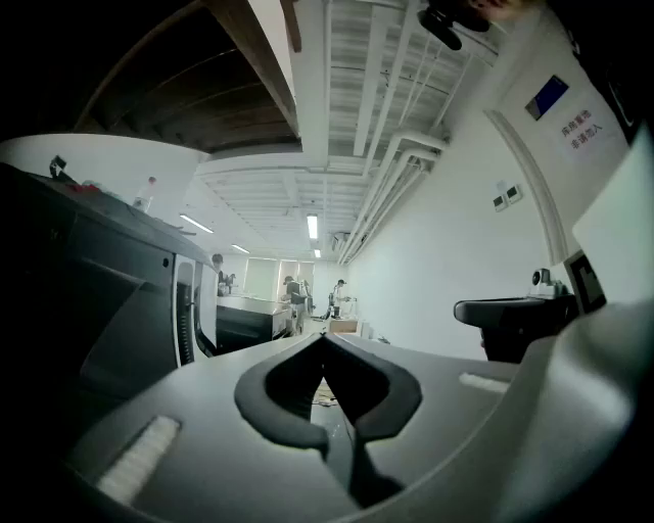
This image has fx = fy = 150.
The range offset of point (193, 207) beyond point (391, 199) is 0.9 m.
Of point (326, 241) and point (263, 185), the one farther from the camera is point (326, 241).
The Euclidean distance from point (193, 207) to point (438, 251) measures 4.7 m.
